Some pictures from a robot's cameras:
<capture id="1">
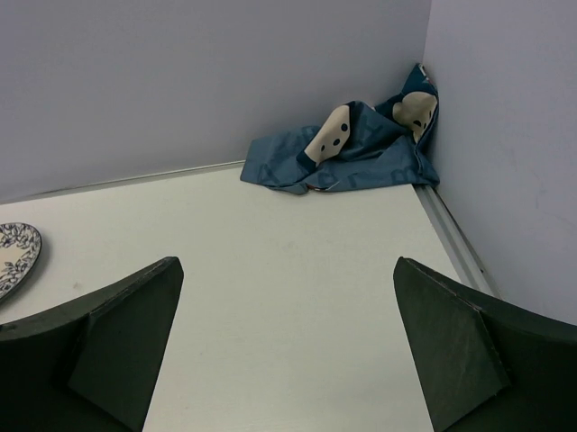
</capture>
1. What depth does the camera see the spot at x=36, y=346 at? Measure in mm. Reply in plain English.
The camera is 65 millimetres from the spot at x=36, y=346.
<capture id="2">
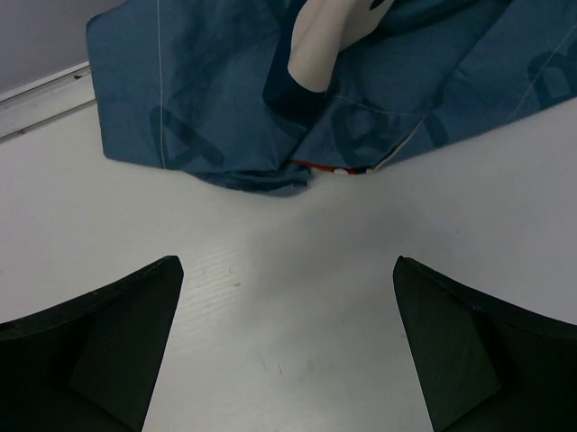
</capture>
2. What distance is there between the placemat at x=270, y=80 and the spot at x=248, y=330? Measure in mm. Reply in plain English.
The distance is about 164 millimetres.
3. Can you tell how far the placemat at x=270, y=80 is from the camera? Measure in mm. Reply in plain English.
Around 210 millimetres.
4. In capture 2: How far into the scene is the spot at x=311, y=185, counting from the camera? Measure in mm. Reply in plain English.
251 millimetres, roughly.
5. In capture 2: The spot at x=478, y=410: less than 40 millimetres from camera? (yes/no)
No
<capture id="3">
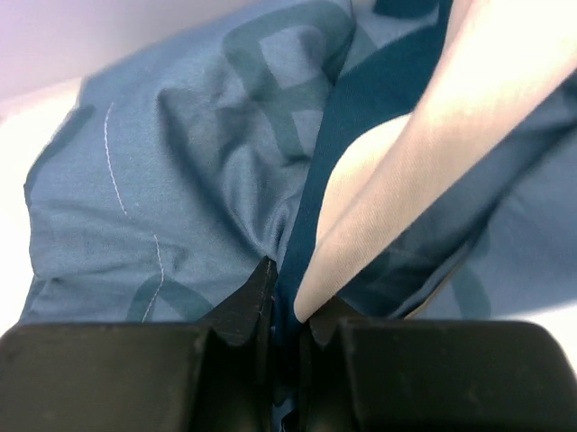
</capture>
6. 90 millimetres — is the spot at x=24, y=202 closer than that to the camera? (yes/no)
No
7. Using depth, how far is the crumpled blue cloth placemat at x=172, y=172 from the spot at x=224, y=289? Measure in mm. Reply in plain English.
~54 millimetres
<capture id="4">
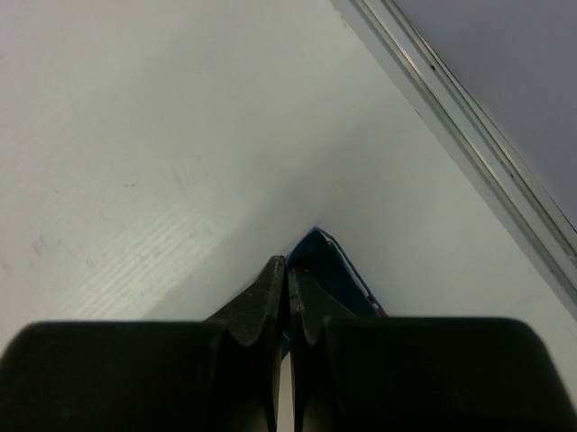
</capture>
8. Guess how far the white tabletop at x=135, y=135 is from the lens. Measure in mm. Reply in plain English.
216 millimetres, roughly.
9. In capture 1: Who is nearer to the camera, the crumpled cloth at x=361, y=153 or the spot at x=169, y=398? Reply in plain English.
Closer: the spot at x=169, y=398
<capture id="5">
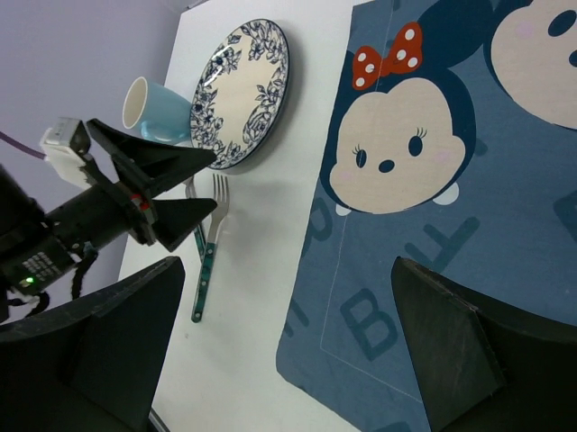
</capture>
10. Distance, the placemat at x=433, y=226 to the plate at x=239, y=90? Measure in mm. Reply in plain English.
Roughly 358 millimetres.
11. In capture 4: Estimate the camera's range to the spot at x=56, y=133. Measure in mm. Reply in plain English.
Depth: 209 millimetres.
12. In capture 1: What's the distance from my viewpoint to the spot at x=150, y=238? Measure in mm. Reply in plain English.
Approximately 650 millimetres.
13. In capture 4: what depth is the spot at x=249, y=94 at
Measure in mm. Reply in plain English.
The depth is 225 millimetres.
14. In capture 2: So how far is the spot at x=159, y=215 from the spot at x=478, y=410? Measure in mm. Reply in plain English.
Close to 224 millimetres.
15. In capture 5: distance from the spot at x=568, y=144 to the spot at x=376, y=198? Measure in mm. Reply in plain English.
approx 147 millimetres
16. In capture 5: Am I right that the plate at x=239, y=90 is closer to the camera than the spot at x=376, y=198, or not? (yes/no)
No
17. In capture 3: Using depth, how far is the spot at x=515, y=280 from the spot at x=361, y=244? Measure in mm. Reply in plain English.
97 millimetres
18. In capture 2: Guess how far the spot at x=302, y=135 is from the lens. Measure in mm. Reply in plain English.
232 millimetres or so.
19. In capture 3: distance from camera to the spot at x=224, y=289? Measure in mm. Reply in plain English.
152 millimetres, roughly.
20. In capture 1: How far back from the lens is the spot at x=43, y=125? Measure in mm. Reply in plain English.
About 697 millimetres.
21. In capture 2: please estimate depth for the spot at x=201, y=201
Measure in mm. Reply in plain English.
About 254 millimetres.
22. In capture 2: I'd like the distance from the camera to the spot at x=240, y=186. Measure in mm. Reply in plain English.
The camera is 247 millimetres from the spot at x=240, y=186.
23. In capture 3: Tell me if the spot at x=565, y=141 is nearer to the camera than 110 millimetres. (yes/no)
No
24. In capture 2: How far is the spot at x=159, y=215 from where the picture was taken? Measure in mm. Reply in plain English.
It's roughly 255 millimetres from the lens.
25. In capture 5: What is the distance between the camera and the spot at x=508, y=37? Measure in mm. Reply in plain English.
277 millimetres.
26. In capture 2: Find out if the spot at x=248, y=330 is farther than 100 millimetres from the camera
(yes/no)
Yes
